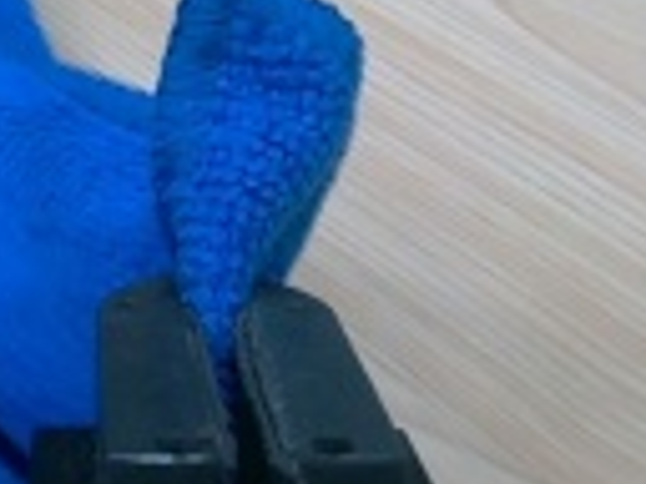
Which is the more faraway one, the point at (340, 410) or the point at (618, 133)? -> The point at (618, 133)
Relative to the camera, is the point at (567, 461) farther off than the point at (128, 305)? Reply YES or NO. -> YES
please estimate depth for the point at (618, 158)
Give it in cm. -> ~22.1 centimeters
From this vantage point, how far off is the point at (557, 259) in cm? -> ~20.3 centimeters
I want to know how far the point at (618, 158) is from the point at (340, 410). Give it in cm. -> ~15.0 centimeters
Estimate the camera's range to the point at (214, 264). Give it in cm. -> ~10.9 centimeters
